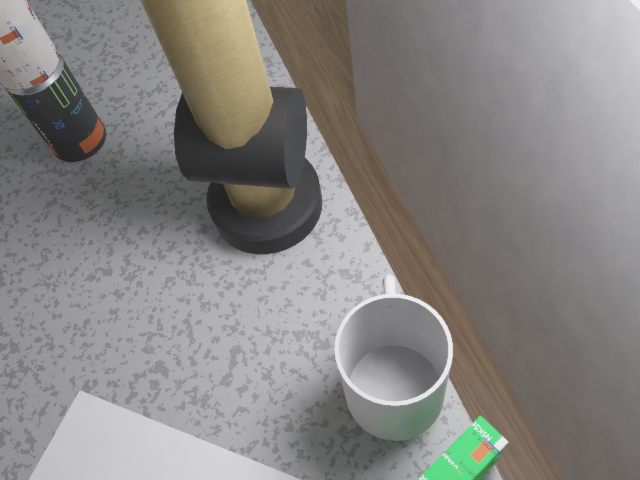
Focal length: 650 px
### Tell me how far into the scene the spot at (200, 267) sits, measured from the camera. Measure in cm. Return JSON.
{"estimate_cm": 66.8}

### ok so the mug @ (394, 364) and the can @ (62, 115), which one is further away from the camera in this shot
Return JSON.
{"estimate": "can"}

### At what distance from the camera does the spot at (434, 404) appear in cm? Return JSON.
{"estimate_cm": 50.4}

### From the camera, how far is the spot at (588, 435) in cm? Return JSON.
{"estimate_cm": 103.9}

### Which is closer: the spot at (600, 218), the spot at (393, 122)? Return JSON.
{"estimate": "spot at (600, 218)"}

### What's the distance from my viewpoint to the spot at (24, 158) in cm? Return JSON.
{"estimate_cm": 76.8}

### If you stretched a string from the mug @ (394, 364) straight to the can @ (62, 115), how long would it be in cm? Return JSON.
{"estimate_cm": 43.3}

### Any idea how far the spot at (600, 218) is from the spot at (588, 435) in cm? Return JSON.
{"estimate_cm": 45.7}

